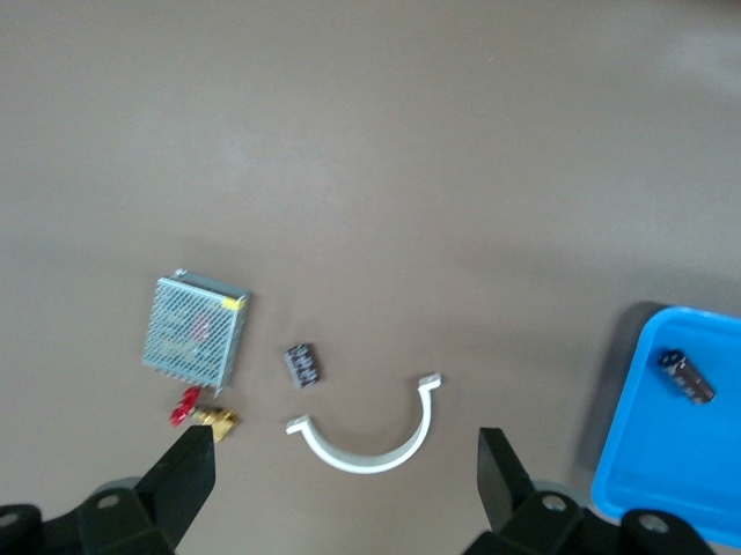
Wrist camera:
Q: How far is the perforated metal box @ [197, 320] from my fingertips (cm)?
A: 41.4 centimetres
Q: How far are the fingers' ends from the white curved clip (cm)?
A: 43.2 centimetres
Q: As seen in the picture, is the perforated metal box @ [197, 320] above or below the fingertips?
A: above
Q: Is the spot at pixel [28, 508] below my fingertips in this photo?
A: yes
